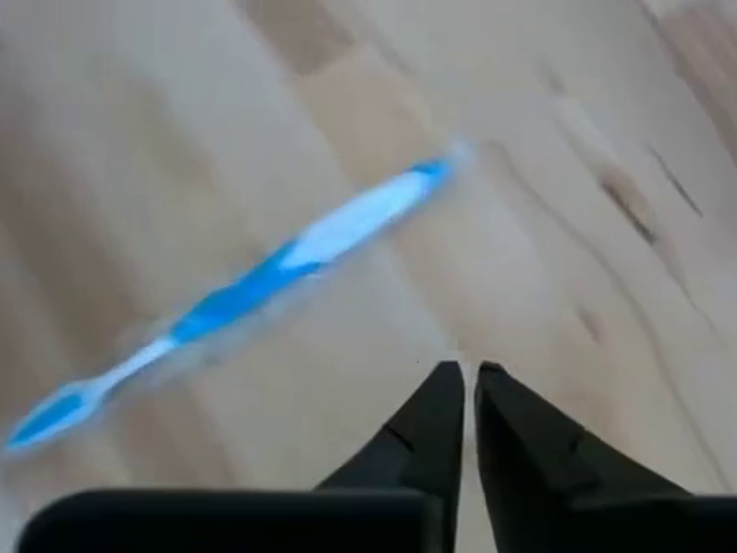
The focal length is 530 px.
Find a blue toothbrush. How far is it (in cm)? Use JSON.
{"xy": [380, 205], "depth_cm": 19.6}
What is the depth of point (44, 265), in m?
0.21
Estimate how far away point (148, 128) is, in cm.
21.0
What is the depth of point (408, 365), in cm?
19.4
